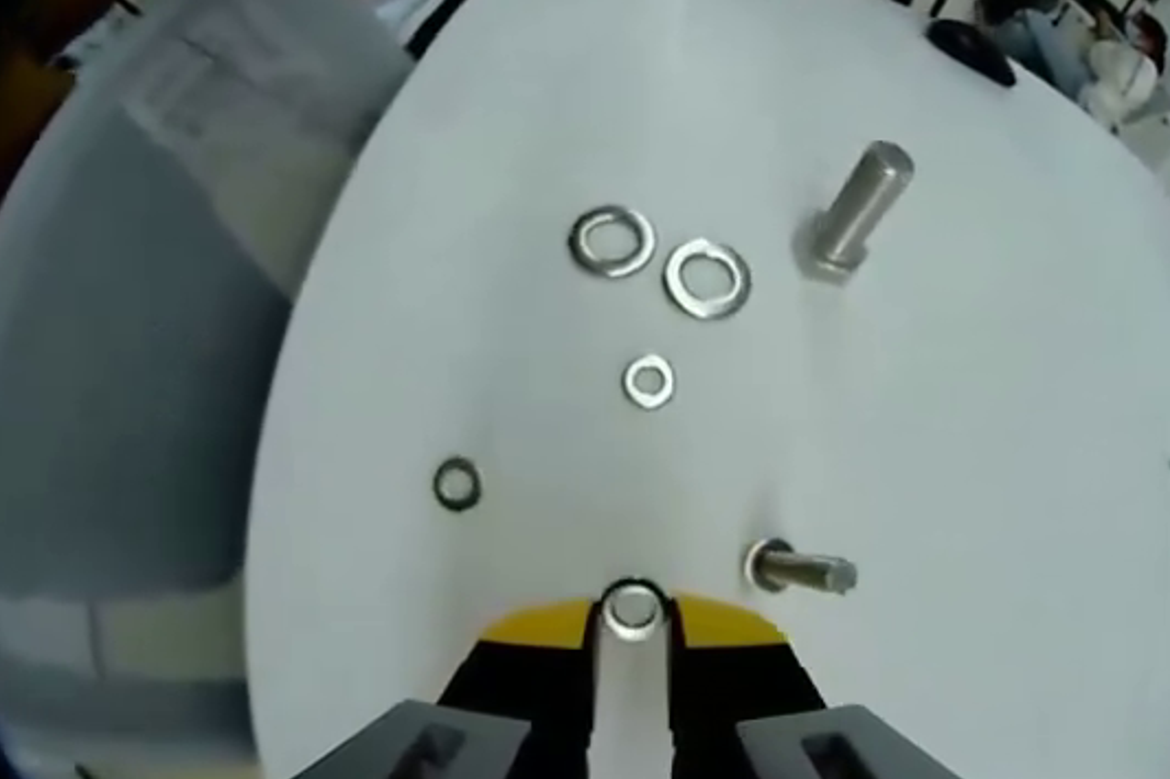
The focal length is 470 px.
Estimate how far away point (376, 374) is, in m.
0.168
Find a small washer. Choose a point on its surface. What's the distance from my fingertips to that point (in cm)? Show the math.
Where the fingertips would meet: at (630, 609), depth ≈ 12.5 cm
Small washer: at (653, 363), depth ≈ 16.9 cm
Forward = object depth - fingertip depth = 16.9 - 12.5 = 4.4 cm
Right of the fingertips ≈ 0.9 cm
Down from the fingertips ≈ -7.4 cm
Straight-line distance = √(forward² + right² + down²) = √(4.4² + 0.9² + (-7.4)²) = 8.7 cm
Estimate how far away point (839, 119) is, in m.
0.212
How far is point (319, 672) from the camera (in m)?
0.134
